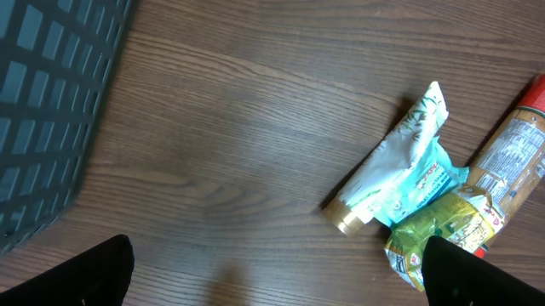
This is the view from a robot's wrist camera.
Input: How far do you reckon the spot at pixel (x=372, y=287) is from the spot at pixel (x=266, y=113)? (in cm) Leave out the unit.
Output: 27.7
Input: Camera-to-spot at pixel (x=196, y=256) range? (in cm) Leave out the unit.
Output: 35.5
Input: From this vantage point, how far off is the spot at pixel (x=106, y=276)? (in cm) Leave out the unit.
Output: 8.1
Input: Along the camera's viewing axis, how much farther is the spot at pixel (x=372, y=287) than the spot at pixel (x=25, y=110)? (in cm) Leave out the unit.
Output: 18.4
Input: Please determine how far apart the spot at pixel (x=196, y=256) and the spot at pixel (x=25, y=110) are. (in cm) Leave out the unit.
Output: 24.2
